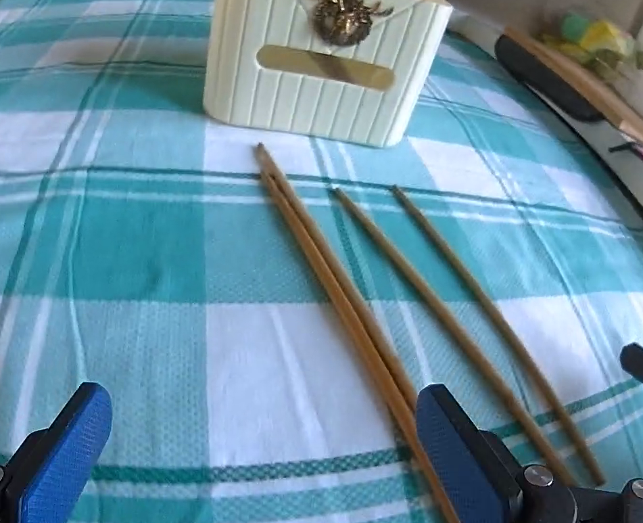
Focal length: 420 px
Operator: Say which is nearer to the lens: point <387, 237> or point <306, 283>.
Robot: point <306, 283>
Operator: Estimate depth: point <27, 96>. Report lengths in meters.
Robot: 0.261
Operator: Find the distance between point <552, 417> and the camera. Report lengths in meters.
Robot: 0.195
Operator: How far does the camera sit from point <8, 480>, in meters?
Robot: 0.056
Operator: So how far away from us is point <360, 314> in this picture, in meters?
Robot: 0.199
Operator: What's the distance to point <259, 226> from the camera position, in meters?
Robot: 0.227
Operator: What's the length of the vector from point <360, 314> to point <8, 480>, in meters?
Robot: 0.164
